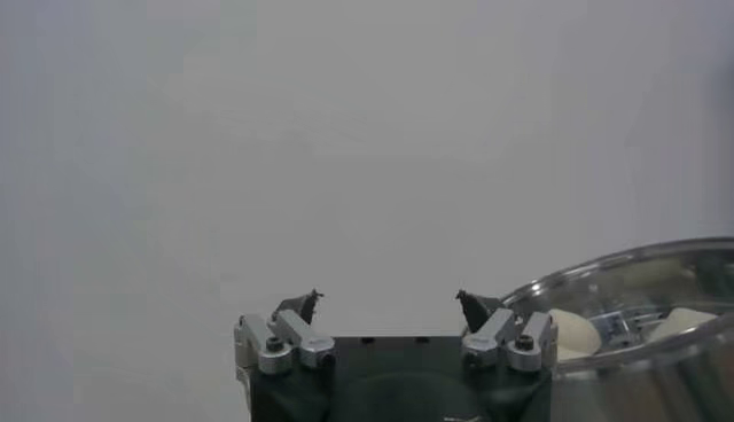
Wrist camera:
What's the depth of the steamer @ column 642, row 287 in this frame? Use a full sentence.
The distance between the lens and the steamer @ column 642, row 287 is 18.3 inches.
Tell me how far into the scene the spot at column 627, row 202 sits, measured from the camera. Use a full sentence.
The distance from the camera to the spot at column 627, row 202 is 29.0 inches.
Please identify which of the spot at column 345, row 80 and the spot at column 563, row 378 is nearest the camera. Use a full sentence.
Checking the spot at column 345, row 80 against the spot at column 563, row 378, the one with less depth is the spot at column 563, row 378.
i need the depth for the spot at column 267, row 235
Use a full sentence.
The spot at column 267, row 235 appears at a camera distance of 26.3 inches.
I wonder if the spot at column 348, row 236 is further away from the camera than the spot at column 715, row 52. True or false?
false
What is the direct line distance between the steamer @ column 642, row 287 and the spot at column 715, row 52? Use a full sentence.
The estimated distance from the spot at column 715, row 52 to the steamer @ column 642, row 287 is 26.2 inches.
